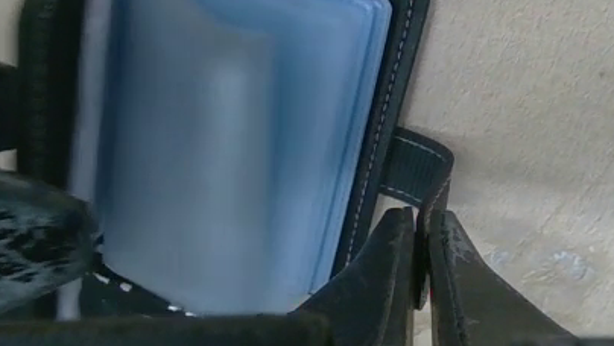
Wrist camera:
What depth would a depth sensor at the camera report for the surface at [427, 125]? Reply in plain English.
I'd say 17.7 cm.
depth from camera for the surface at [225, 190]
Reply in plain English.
19.1 cm.
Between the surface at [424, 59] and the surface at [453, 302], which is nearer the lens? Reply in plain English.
I'd say the surface at [453, 302].
